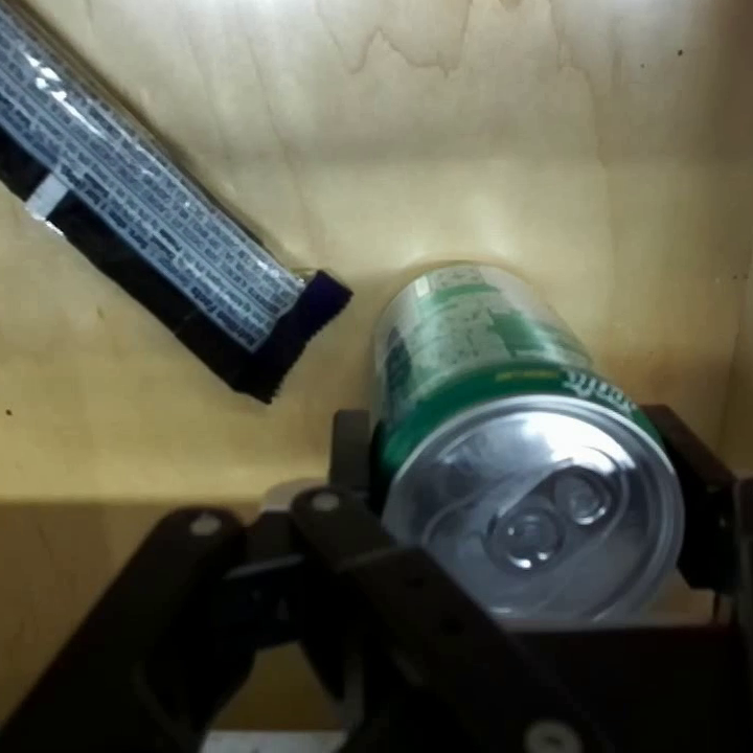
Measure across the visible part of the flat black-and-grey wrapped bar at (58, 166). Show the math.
Actual size ≈ 3.6 cm
Endpoints: (26, 204), (115, 102)
Size in the image = √((115 − 26)² + (204 − 102)²) = 135 px
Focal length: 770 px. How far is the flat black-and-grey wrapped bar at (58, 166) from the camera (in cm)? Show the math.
Distance = focal length × actual size ÷ size in the image = 770 × 3.6 ÷ 135 = 20.5 cm
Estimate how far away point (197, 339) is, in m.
0.212
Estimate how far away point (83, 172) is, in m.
0.193
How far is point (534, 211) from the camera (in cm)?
21.9
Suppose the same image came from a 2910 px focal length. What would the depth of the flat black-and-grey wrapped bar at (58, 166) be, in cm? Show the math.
Distance = focal length × actual size ÷ size in the image = 2910 × 3.6 ÷ 135 = 77.6 cm
